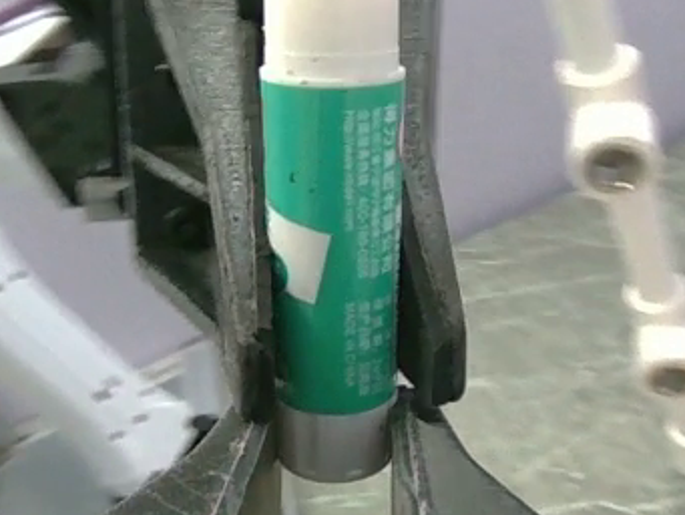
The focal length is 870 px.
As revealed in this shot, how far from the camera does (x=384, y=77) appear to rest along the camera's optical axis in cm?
11.3

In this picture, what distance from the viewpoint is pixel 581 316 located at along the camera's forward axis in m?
0.736

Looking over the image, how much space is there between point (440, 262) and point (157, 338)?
2.666ft

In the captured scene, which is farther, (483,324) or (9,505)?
(9,505)

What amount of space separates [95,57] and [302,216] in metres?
0.209

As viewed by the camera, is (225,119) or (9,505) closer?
(225,119)

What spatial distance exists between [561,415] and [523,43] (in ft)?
1.126

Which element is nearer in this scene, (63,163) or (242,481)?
(242,481)

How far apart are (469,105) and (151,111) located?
26.33 inches

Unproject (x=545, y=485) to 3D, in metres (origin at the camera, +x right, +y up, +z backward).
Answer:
(0.148, -0.166, -0.623)

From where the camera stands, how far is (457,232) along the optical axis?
0.895m

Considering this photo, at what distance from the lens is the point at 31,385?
0.523m

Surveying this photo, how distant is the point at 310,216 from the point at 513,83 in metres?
0.734

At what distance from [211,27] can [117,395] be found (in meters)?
0.434

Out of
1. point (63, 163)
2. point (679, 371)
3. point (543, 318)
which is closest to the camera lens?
point (63, 163)

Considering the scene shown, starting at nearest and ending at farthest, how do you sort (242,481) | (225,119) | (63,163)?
(242,481) < (225,119) < (63,163)

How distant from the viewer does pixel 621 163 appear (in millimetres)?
394

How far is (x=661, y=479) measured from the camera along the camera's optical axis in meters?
0.590

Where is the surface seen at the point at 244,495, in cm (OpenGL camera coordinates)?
(-1.1, -2.8, -10.2)

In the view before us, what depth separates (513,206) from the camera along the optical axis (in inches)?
34.87

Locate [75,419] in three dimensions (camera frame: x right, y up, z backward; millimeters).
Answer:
(-162, -99, -534)

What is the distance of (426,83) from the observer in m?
0.151

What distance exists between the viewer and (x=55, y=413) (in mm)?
536
